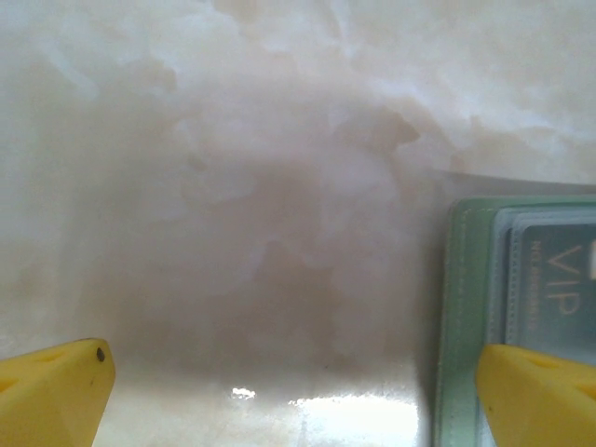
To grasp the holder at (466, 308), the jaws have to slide right.
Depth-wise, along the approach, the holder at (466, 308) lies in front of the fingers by 14 millimetres.
